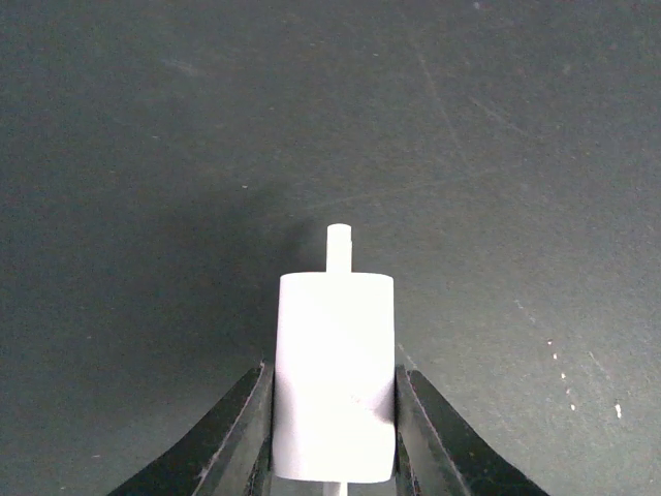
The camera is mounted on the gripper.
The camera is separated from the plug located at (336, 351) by 8.5 cm.
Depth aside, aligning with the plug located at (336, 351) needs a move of 0.0 cm to the right and 1.6 cm up.
